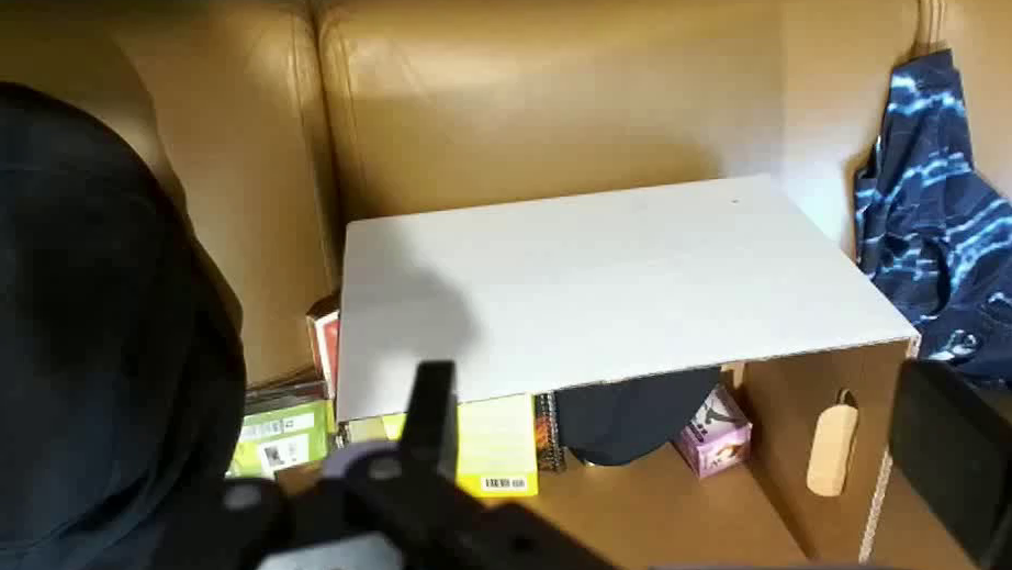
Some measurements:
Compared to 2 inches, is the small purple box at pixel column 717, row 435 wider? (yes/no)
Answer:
yes
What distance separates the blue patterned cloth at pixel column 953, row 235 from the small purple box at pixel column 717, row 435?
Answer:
about 13.7 inches
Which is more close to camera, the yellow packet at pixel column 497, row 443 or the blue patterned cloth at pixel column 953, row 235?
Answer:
the yellow packet
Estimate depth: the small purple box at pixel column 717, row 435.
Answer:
about 32.4 inches
